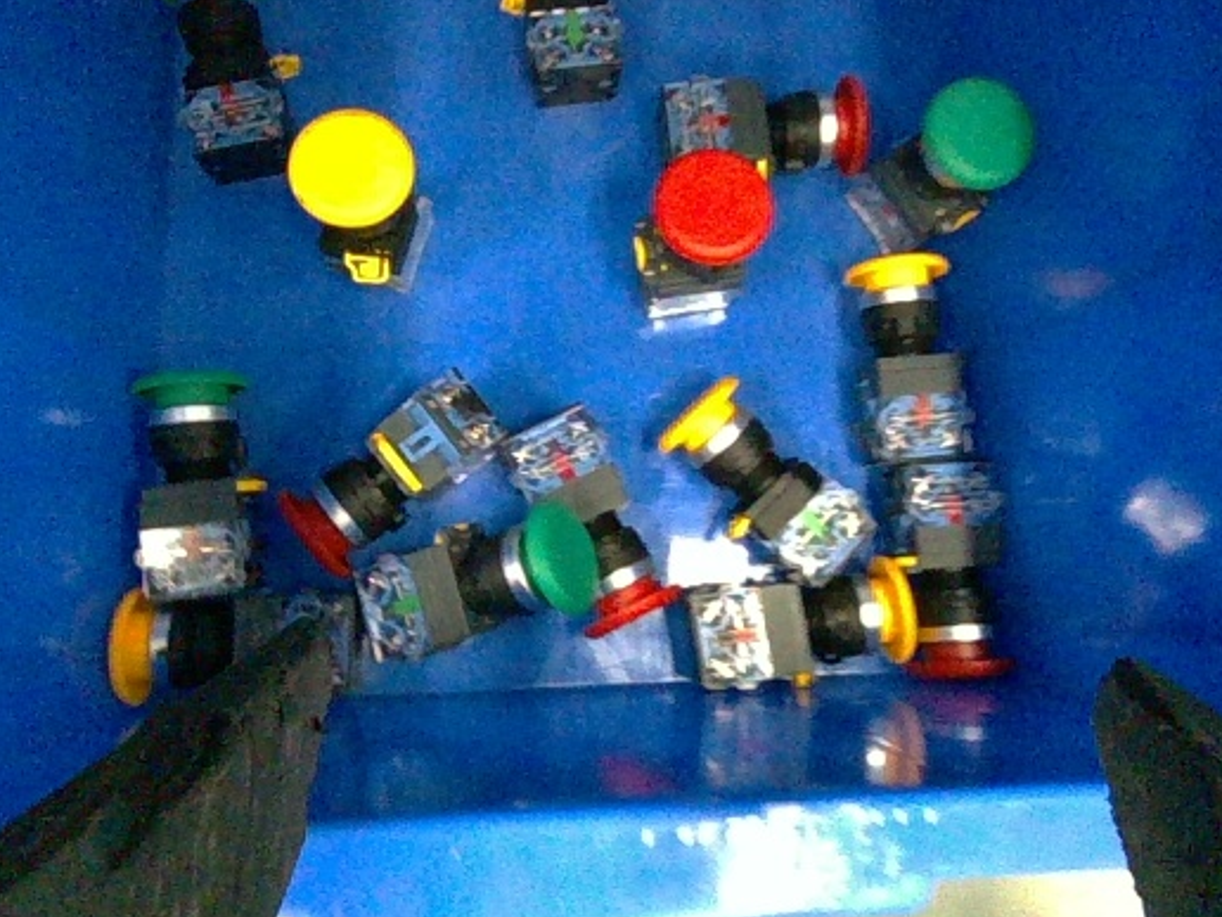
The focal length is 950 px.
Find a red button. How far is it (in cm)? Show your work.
Position in the image: (716, 207)
Edge pixels: (652, 207), (773, 207)
Size in the image = 773 - 652 = 121 px
Physical size ≈ 3.8 cm
Depth = focal length * physical size / size in the image = 950 * 3.8 / 121 = 29.8 cm
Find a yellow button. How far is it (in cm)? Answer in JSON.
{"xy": [351, 164], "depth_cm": 29.2}
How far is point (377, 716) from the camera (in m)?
0.29
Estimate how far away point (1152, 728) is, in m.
0.09
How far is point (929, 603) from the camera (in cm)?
33.7
